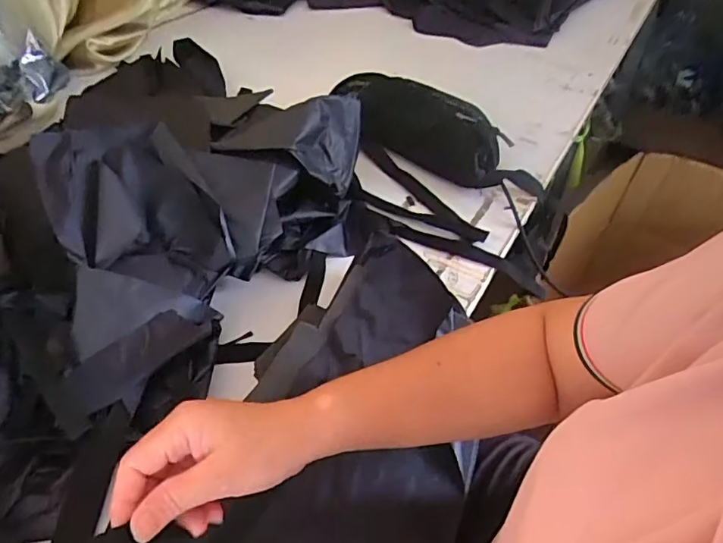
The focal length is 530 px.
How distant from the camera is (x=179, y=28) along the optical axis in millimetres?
1126

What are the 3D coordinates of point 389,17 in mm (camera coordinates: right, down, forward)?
(57, -511, 1069)

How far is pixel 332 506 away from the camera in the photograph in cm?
42.1

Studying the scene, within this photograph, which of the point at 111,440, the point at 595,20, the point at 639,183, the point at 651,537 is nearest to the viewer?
the point at 651,537

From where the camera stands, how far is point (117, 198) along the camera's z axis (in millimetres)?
549

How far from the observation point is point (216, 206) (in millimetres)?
566

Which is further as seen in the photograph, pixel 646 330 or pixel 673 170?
pixel 673 170

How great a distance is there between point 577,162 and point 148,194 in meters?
0.963

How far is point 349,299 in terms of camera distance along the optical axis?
1.714 feet

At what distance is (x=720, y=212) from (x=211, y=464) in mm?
1272

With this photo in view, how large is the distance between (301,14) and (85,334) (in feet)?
2.848

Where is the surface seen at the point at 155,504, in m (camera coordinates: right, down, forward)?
(-0.120, 0.136, 0.309)

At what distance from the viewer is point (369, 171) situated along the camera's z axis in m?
0.760

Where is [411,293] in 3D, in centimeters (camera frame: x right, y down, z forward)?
(5.0, 2.2, 52.4)

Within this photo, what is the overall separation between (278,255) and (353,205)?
14.0 centimetres

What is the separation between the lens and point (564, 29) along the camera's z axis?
102.4 centimetres

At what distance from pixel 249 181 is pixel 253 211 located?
0.037 meters

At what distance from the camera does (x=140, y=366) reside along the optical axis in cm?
49.8

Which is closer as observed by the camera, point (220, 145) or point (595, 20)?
point (220, 145)

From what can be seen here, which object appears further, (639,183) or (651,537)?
(639,183)

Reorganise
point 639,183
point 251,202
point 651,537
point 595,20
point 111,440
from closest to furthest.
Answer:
point 651,537 < point 111,440 < point 251,202 < point 595,20 < point 639,183

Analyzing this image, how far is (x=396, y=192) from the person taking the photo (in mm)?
735

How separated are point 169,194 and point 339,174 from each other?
21.4cm
